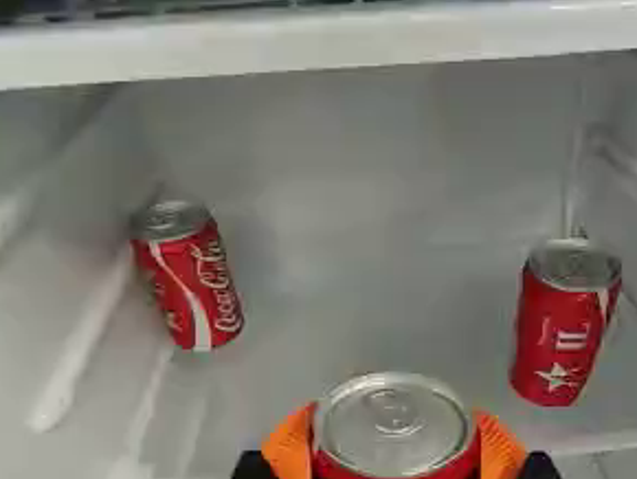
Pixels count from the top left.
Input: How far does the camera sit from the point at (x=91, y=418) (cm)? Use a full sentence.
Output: The point at (x=91, y=418) is at a depth of 31.8 cm.
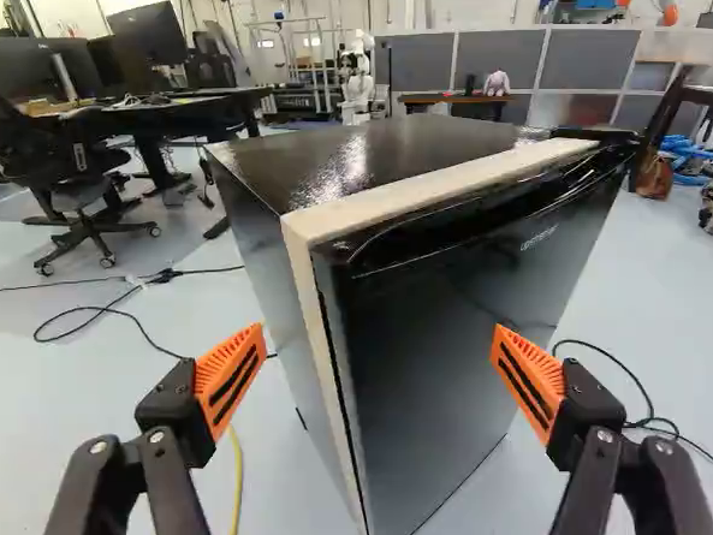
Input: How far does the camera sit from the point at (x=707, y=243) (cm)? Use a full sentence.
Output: The point at (x=707, y=243) is at a depth of 155.7 cm.
